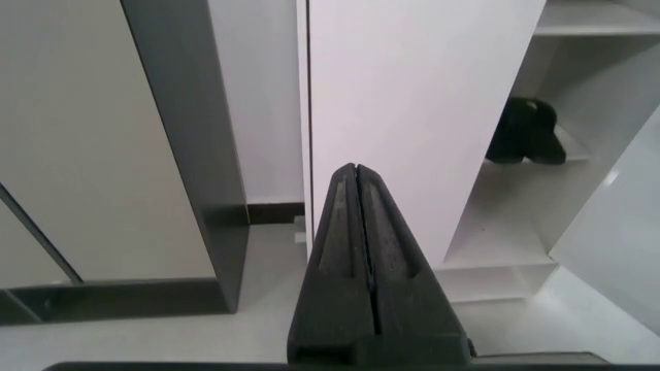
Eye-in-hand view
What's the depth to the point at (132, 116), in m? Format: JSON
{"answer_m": 0.473}
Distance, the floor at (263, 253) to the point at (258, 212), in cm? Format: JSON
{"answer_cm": 13.0}
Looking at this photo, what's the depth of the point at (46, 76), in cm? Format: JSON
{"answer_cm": 43.1}
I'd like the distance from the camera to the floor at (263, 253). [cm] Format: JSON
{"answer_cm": 99.0}
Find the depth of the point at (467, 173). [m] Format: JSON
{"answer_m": 0.581}
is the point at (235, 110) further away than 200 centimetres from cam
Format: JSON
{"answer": false}
